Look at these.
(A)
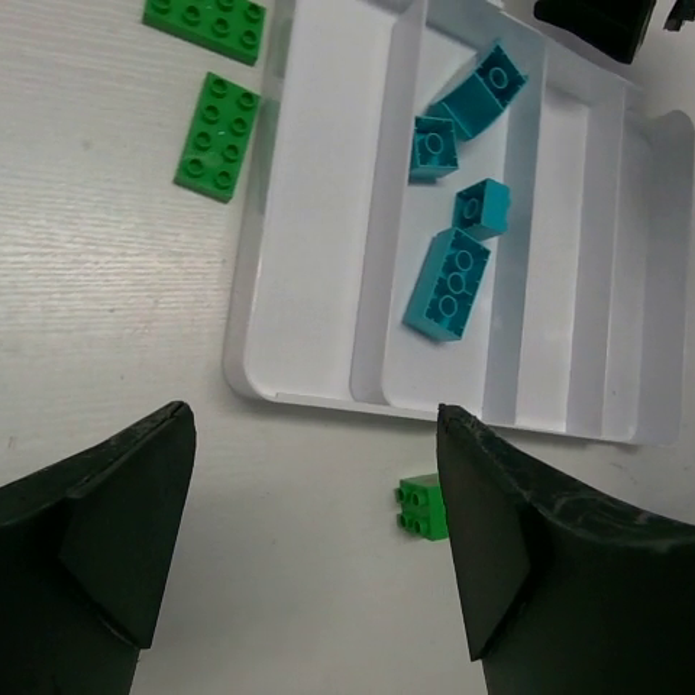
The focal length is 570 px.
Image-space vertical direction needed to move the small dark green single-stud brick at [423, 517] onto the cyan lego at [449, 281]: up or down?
up
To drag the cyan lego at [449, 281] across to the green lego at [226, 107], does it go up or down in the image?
up
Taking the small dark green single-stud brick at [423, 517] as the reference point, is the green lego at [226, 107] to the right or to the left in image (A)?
left
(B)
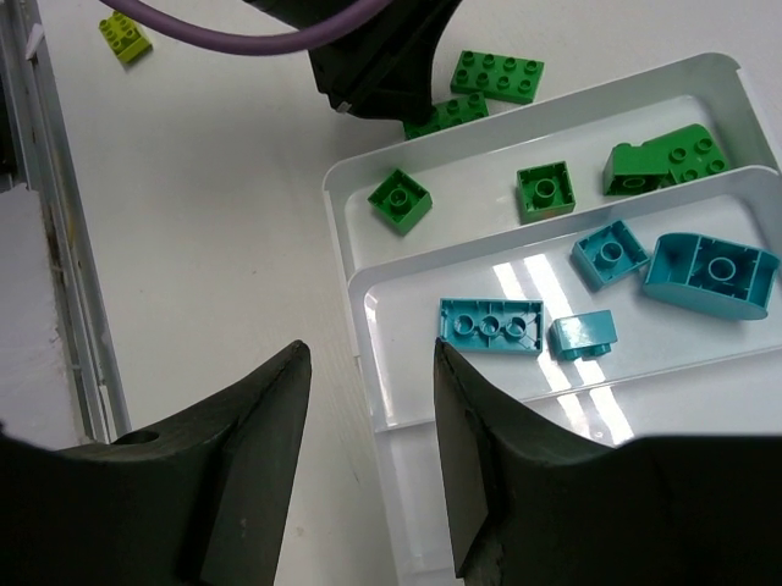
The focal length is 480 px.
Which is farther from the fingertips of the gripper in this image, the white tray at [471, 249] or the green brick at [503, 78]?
green brick
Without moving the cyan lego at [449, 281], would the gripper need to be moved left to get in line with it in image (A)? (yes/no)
No.
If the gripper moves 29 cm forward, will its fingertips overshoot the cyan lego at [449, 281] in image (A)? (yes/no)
Yes.
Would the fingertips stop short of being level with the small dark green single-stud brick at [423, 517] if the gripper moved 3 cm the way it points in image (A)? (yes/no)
Yes.
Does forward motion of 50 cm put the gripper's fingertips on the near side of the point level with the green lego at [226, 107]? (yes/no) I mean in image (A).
No.
